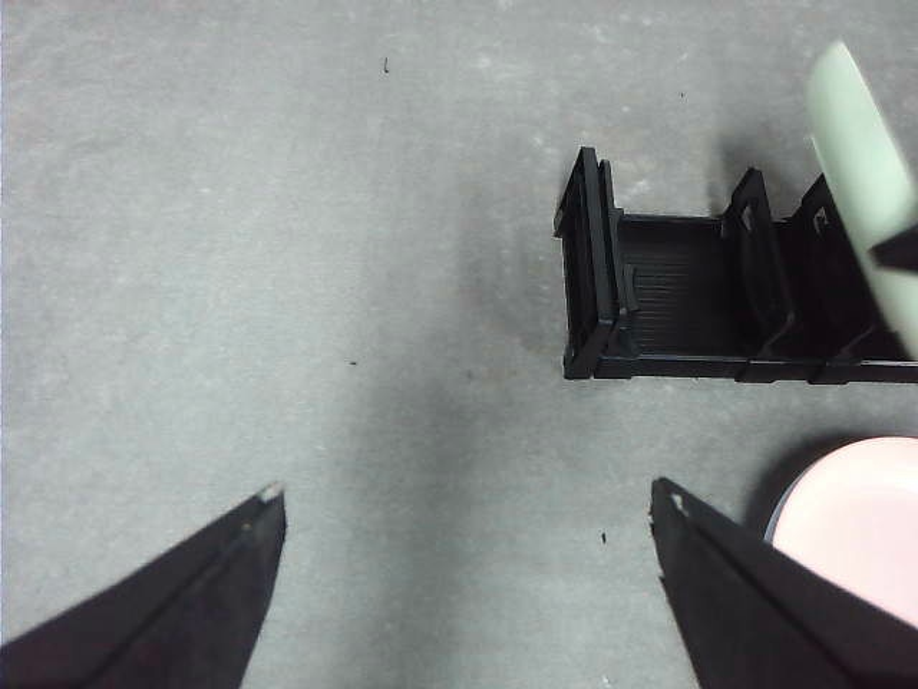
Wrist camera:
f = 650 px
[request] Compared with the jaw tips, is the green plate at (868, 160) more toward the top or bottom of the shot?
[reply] Top.
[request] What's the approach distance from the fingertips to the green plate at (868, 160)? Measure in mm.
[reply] 208 mm.
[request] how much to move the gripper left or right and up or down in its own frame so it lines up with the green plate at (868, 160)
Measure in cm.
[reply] Right: 18.3 cm, up: 4.5 cm.
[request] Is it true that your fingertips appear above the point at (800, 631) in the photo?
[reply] Yes.
